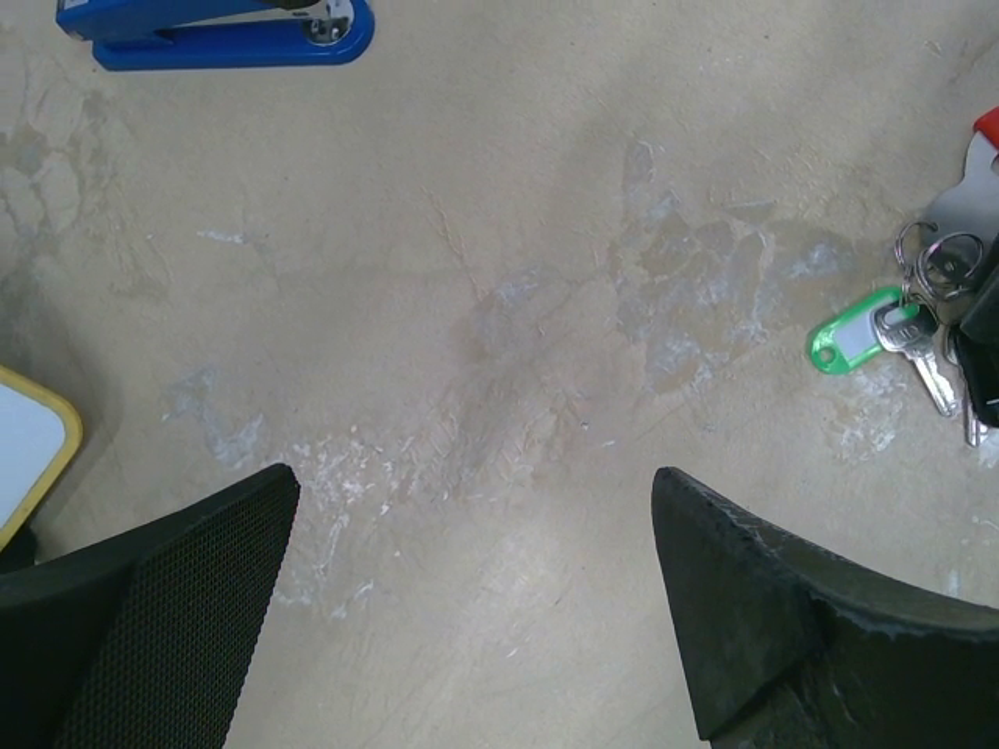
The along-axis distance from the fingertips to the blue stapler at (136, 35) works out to 25.0 cm.
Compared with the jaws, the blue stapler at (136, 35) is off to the left.
